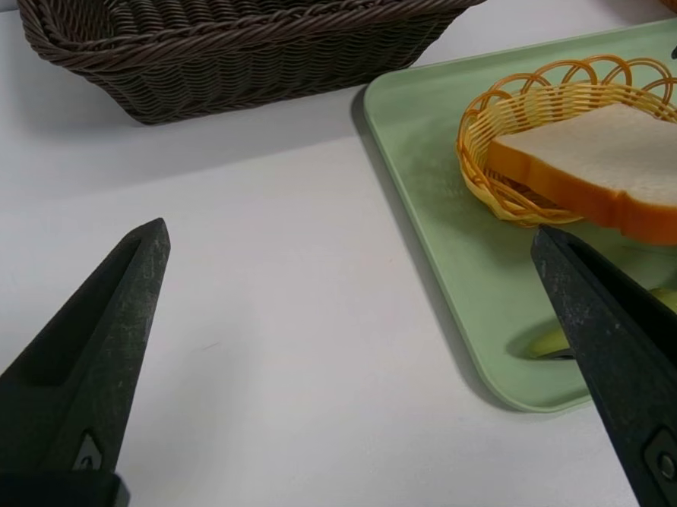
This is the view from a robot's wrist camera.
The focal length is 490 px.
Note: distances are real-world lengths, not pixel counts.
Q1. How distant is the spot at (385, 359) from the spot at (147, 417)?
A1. Approximately 14.1 cm.

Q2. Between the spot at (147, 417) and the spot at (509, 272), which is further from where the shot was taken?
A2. The spot at (509, 272).

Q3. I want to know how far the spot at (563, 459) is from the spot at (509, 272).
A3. Approximately 11.4 cm.

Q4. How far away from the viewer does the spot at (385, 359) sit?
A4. Approximately 29.7 cm.

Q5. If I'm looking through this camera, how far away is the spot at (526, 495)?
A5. Approximately 26.9 cm.

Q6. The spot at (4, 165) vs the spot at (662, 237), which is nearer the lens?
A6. The spot at (662, 237).

